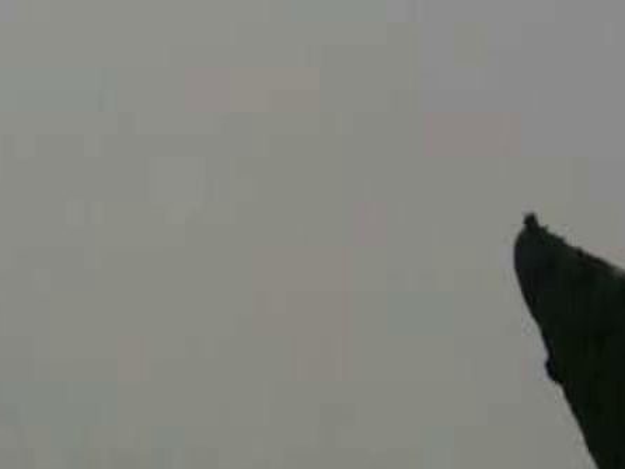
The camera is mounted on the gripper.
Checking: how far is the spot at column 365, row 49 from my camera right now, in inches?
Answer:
24 in
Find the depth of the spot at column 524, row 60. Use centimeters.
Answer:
60 cm
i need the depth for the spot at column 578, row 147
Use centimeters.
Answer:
60 cm
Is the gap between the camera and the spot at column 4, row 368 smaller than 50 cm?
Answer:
nope
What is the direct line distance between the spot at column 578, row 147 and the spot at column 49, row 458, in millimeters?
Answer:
625 mm
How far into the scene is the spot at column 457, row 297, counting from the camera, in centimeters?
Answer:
65 cm
